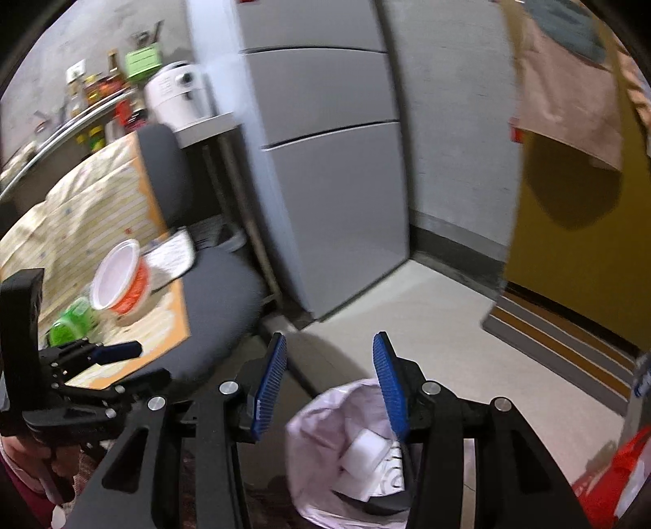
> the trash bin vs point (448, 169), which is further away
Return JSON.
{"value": "point (448, 169)"}
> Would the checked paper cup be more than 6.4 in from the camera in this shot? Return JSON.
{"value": null}
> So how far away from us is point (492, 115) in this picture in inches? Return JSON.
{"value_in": 20.6}
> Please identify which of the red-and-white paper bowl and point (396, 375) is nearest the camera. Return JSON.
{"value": "point (396, 375)"}
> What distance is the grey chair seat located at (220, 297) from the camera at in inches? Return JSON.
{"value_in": 12.6}
